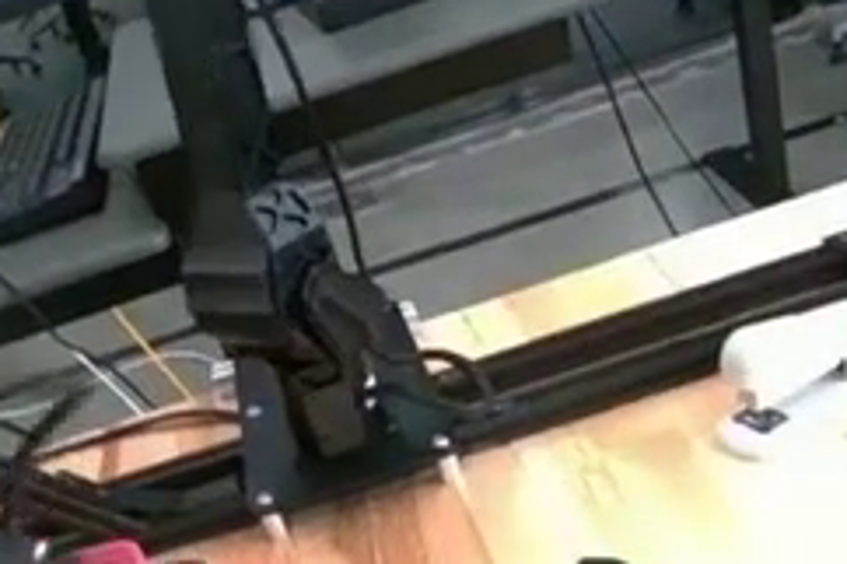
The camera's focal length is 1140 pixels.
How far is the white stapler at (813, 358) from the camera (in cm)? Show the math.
True size ≈ 5.7 cm
Opposite edges: (802, 315), (829, 420)
Size in pixels = √((829 − 802)² + (420 − 315)²) = 108 px
Depth = focal length × true size / size in pixels = 1140 × 5.7 / 108 = 60.2 cm
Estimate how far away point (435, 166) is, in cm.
366.6
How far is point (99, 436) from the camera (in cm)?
82.6
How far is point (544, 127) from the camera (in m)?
3.652
